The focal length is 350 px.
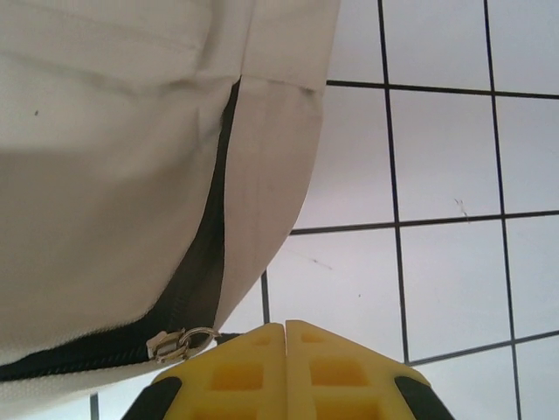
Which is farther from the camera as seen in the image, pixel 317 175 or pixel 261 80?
pixel 317 175

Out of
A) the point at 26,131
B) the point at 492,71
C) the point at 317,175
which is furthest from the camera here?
the point at 492,71

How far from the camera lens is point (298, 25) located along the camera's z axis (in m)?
0.202

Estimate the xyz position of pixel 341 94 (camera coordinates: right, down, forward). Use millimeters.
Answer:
(43, -83, 238)

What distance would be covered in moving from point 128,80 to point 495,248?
0.284 m

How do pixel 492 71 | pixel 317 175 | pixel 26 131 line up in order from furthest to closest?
pixel 492 71 → pixel 317 175 → pixel 26 131

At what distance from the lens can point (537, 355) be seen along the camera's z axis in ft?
0.917

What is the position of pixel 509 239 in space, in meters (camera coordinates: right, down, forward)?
(0.186, 0.021, 0.276)

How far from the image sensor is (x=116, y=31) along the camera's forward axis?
0.173m

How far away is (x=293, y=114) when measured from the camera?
198 millimetres

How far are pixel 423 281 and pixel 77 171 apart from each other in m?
0.232

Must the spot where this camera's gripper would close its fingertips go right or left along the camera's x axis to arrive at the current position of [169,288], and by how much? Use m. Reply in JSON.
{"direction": "left", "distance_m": 0.058}

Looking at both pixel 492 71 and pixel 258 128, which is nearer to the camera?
pixel 258 128

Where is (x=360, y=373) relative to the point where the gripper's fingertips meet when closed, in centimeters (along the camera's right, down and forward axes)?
(1.4, -0.3, -2.5)

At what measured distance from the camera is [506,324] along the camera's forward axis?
272 mm

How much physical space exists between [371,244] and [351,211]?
0.028m

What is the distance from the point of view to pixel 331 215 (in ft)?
0.763

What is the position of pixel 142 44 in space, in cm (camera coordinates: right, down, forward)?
(-7.0, -8.7, 17.6)

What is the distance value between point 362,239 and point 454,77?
15.0cm

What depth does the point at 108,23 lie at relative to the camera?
0.173 metres

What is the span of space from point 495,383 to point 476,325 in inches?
1.95

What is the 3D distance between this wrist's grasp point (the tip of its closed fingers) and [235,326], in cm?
12.7

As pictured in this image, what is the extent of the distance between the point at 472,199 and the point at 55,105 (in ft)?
0.924

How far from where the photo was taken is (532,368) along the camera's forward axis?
277 millimetres

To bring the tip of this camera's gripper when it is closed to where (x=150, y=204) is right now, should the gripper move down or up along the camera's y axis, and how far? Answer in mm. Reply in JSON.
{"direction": "up", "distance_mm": 39}

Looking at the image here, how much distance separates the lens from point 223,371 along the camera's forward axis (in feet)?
0.230
